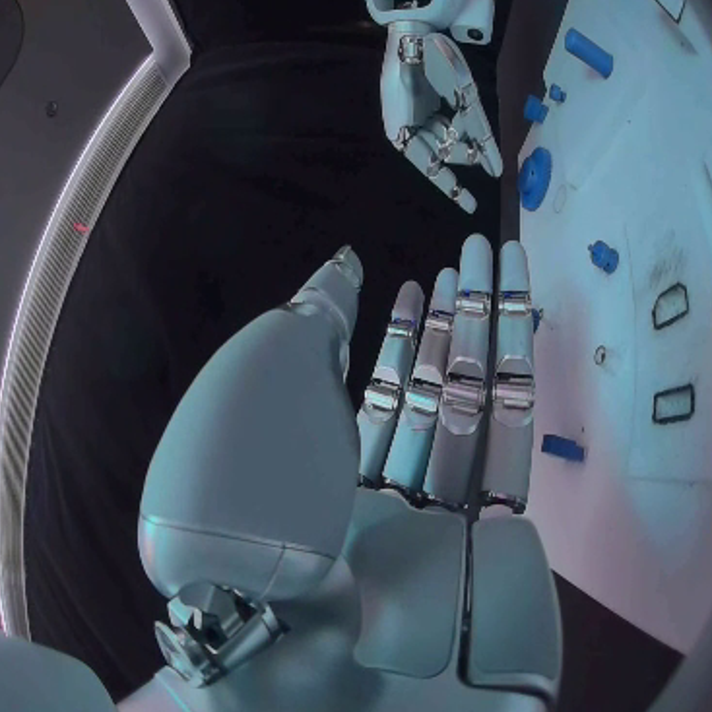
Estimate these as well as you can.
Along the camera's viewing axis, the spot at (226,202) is 67.4 cm out.
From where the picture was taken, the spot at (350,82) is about 69.2 cm away.
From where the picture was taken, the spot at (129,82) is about 63.8 cm away.
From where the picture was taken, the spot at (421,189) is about 63.2 cm away.
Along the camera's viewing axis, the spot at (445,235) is 61.4 cm out.
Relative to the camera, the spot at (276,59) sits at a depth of 74.2 cm.
